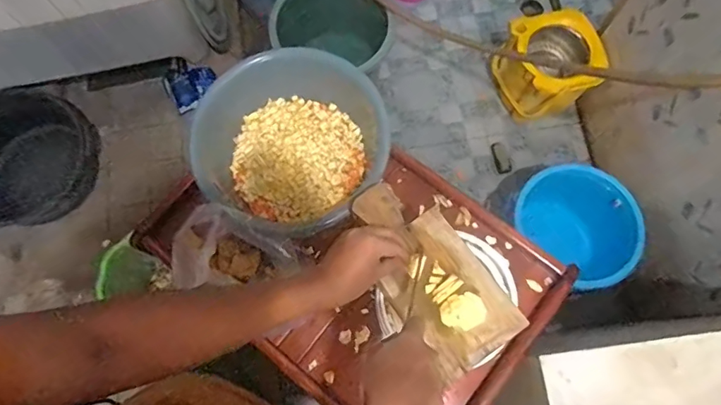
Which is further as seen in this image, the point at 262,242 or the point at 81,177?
the point at 81,177

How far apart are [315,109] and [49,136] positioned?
39.94 inches

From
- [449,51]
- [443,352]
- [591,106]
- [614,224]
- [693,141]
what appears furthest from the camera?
[449,51]

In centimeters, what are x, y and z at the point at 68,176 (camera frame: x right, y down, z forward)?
(-88.0, -7.8, 141.4)

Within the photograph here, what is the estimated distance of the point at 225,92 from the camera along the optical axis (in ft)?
2.493

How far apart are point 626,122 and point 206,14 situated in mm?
1220

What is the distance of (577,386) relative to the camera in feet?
2.215

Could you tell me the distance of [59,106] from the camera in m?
1.417

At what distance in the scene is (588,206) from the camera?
1.204m

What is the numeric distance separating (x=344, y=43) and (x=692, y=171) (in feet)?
2.943

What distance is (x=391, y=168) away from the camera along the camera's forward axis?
2.779ft

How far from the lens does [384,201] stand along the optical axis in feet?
2.080

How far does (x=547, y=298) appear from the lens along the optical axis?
0.768m

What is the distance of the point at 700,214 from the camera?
0.994 meters

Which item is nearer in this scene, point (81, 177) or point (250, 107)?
point (250, 107)

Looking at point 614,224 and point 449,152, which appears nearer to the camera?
point 614,224

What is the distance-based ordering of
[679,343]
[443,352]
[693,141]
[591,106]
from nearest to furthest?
1. [443,352]
2. [679,343]
3. [693,141]
4. [591,106]

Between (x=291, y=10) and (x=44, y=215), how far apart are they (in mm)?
961

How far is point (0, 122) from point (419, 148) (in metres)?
1.250

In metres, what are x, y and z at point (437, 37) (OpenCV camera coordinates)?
(0.252, -0.537, 1.528)

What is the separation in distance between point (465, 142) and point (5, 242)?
1.426 meters

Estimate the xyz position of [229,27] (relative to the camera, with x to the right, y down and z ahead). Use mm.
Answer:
(-396, -528, 1419)

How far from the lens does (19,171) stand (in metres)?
1.381
